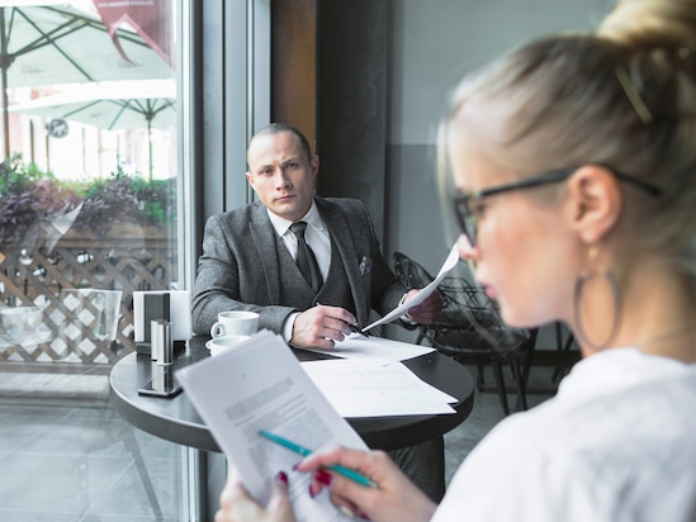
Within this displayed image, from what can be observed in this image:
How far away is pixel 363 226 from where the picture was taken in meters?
2.11

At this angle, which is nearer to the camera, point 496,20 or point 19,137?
point 19,137

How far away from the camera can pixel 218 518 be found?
684 millimetres

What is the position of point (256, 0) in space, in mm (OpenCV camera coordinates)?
(-416, -1186, 2796)

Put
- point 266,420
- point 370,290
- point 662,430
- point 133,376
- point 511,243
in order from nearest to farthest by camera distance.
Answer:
point 662,430, point 511,243, point 266,420, point 133,376, point 370,290

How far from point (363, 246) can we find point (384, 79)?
2430mm

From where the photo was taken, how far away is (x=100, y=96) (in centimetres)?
169

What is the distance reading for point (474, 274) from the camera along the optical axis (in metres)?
0.75

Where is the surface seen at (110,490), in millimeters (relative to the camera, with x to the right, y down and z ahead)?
(-726, 705, 1873)

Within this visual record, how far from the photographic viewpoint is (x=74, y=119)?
5.16 feet

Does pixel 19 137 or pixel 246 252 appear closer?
pixel 19 137

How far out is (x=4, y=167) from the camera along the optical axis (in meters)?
1.31

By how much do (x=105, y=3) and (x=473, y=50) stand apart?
3.15 metres

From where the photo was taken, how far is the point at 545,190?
0.56 meters

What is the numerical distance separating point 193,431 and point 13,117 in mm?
808

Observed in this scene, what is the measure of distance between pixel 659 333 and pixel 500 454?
0.62 ft

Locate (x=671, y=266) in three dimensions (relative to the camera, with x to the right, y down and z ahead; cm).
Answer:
(29, 1, 56)

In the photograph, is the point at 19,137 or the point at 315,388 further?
the point at 19,137

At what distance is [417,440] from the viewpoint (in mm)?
1054

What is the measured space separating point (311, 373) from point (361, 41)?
10.9 feet

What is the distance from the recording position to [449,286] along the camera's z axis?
3956 mm

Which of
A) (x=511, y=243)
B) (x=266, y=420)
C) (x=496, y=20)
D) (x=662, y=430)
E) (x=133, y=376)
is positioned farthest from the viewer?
(x=496, y=20)

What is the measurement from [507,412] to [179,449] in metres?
1.93
